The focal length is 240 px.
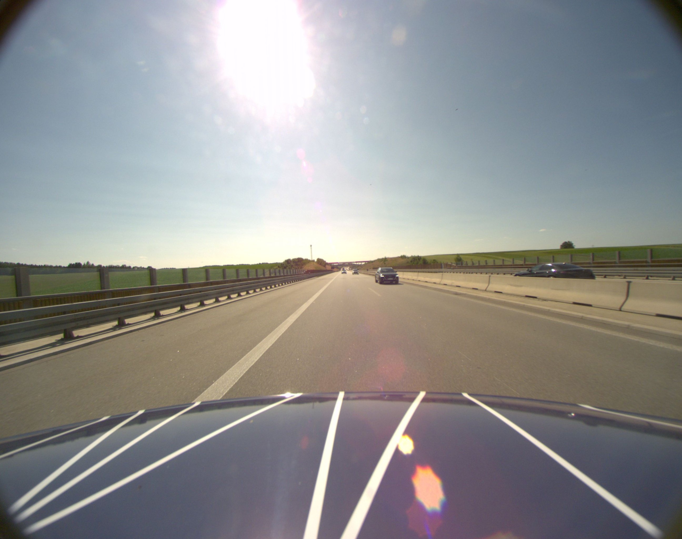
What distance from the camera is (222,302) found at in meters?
12.7

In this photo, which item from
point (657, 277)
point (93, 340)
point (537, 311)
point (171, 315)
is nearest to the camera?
point (93, 340)

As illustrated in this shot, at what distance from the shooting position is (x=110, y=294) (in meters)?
7.79

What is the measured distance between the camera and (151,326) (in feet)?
24.5

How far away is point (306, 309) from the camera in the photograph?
10.5 m

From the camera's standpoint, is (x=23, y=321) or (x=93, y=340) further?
(x=93, y=340)

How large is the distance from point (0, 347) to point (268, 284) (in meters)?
15.7

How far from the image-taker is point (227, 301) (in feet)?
43.3

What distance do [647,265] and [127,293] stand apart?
31248 millimetres

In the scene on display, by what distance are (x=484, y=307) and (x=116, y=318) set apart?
41.4 feet

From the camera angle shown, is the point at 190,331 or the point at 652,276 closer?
the point at 190,331

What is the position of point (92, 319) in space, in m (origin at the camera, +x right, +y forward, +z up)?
(-6.22, 5.96, -1.16)

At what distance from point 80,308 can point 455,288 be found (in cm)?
1759

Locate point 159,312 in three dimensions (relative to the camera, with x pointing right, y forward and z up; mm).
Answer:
(-6191, 8124, -1364)

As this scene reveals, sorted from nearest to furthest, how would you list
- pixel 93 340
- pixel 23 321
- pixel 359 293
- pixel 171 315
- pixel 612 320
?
1. pixel 23 321
2. pixel 93 340
3. pixel 612 320
4. pixel 171 315
5. pixel 359 293

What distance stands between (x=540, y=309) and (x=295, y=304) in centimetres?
990

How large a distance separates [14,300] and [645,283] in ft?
68.9

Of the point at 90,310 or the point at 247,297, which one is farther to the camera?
the point at 247,297

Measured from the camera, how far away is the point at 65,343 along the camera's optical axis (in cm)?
570

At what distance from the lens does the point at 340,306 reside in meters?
10.8

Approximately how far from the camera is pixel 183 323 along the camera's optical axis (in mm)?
8162

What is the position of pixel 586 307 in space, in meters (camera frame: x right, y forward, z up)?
(7.48, 7.35, -1.09)

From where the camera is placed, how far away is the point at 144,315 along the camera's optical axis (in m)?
7.48
